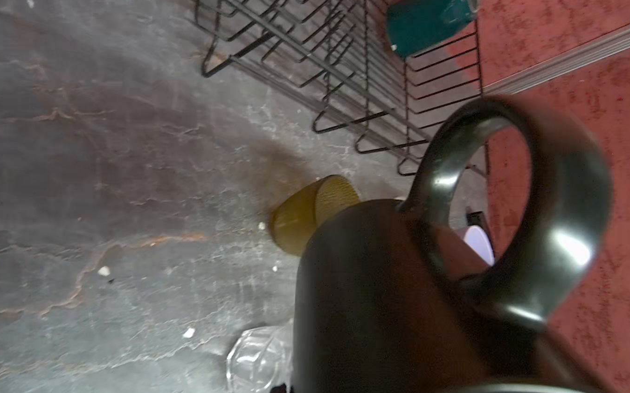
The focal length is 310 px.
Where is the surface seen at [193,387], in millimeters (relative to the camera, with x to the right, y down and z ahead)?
(-100, 146, 241)

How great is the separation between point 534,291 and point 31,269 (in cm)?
25.9

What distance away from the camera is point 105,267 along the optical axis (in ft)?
0.71

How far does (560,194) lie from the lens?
0.06m

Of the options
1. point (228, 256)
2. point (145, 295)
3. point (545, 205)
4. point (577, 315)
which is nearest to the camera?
point (545, 205)

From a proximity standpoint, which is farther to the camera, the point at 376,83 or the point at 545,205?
the point at 376,83

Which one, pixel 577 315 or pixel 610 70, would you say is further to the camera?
pixel 610 70

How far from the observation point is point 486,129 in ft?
0.30

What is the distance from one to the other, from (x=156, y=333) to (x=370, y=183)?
333 mm

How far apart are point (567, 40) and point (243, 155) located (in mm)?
833

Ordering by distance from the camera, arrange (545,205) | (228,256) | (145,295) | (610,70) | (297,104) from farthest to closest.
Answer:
(610,70), (297,104), (228,256), (145,295), (545,205)

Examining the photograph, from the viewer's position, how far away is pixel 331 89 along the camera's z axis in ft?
1.44

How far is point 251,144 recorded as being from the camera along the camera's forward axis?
330 mm

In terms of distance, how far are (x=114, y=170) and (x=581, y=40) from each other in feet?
3.20

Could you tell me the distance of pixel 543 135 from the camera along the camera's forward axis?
7.1cm

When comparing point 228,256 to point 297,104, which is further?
point 297,104

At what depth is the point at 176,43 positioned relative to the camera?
0.959 feet

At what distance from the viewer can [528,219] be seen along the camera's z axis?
0.07 m

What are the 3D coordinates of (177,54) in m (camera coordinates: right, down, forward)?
(-0.127, -0.121, 0.291)

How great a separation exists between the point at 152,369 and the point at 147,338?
0.02 metres

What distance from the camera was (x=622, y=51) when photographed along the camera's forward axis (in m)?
0.75

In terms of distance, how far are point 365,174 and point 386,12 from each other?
0.26 meters

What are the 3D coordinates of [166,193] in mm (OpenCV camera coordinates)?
(-125, -2, 259)
